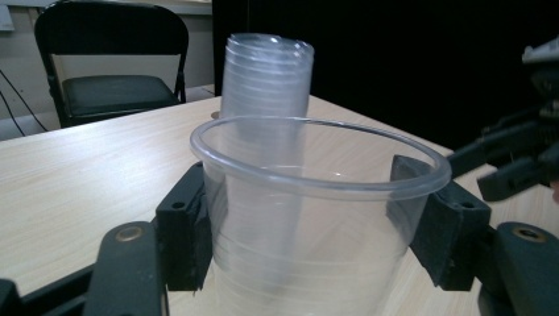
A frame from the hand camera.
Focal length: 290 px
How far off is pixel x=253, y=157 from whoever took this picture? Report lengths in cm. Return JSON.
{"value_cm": 11.9}
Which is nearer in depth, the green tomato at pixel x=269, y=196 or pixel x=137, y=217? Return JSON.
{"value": null}
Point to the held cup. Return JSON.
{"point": [306, 236]}
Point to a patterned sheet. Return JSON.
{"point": null}
